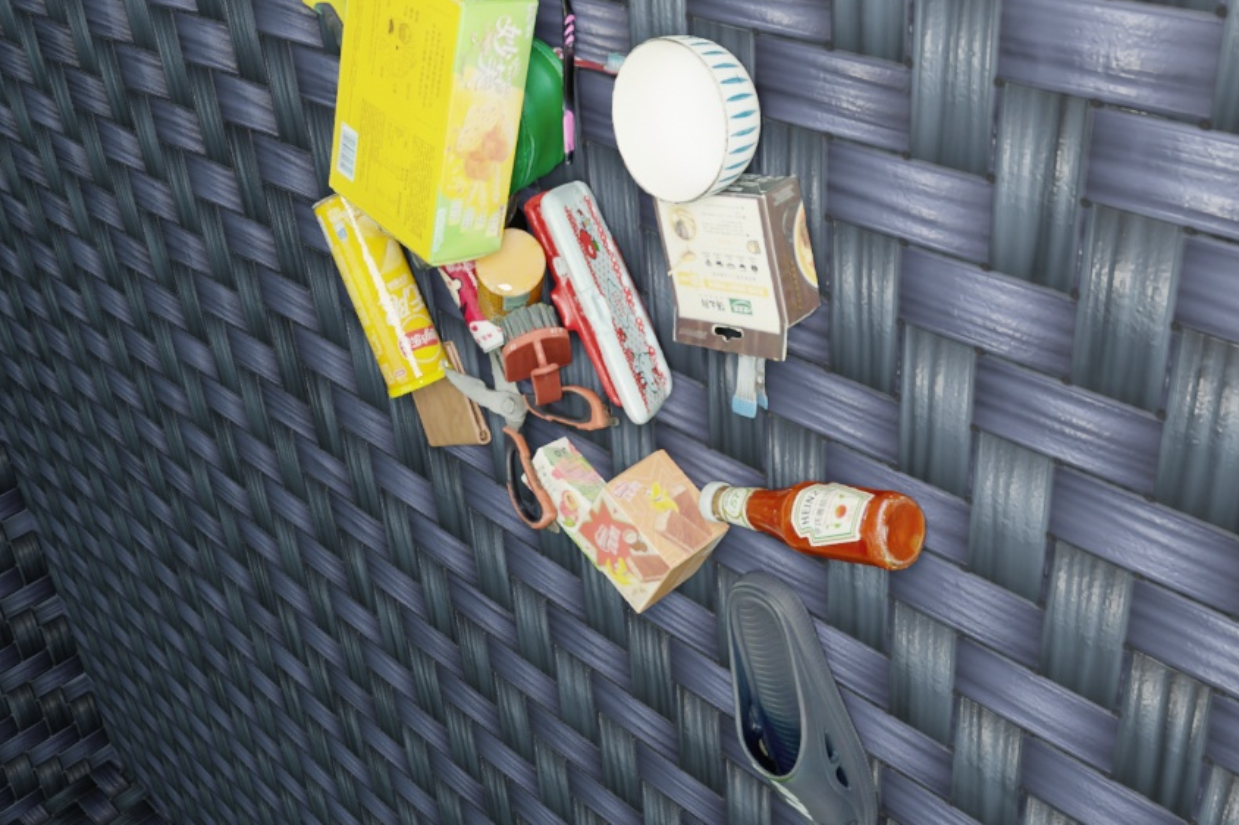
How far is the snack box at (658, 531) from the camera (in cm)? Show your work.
Edges: (597, 567), (697, 487)
Actual size ≈ 11.4 cm
Apparent size = √((697 − 597)² + (567 − 487)²) = 128 px
Focal length ≈ 1350 px
Depth = focal length × actual size ÷ apparent size = 1350 × 11.4 ÷ 128 = 120.2 cm
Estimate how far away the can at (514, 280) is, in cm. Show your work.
Edges: (509, 227), (508, 312)
Actual size ≈ 7.4 cm
Apparent size = √((509 − 508)² + (312 − 227)²) = 85 px
Depth = focal length × actual size ÷ apparent size = 1350 × 7.4 ÷ 85 = 117.5 cm
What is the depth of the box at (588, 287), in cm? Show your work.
Edges: (548, 189), (649, 419)
Actual size ≈ 20.9 cm
Apparent size = √((649 − 548)² + (419 − 189)²) = 251 px
Depth = focal length × actual size ÷ apparent size = 1350 × 20.9 ÷ 251 = 112.4 cm
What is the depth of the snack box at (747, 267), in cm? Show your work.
Edges: (744, 175), (744, 355)
Actual size ≈ 13.4 cm
Apparent size = 355 − 175 = 180 px
Depth = focal length × actual size ÷ apparent size = 1350 × 13.4 ÷ 180 = 100.5 cm
